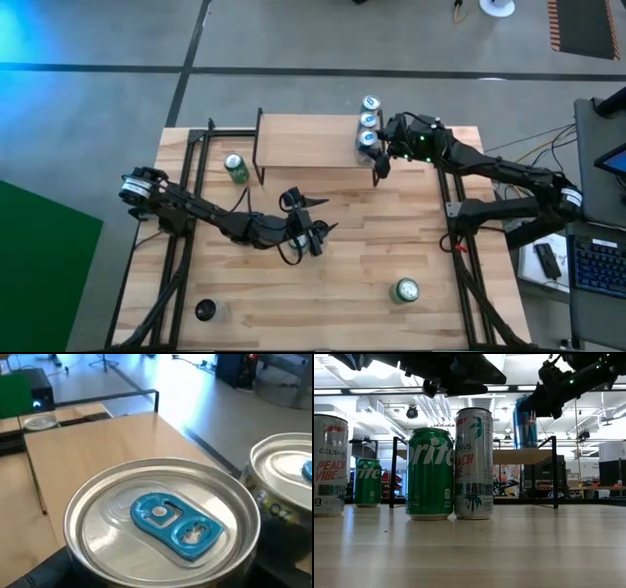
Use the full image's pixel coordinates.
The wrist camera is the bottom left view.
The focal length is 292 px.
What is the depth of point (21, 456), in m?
0.614
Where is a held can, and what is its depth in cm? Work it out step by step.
Position in the image: (160, 540)
Edges: (73, 563), (250, 563)
Size in pixels = 250 - 73 = 177 px
Actual size ≈ 4.4 cm
Distance = focal length * actual size / size in pixels = 292 * 4.4 / 177 = 7.3 cm
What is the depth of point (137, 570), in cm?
6.7
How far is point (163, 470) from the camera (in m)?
0.096
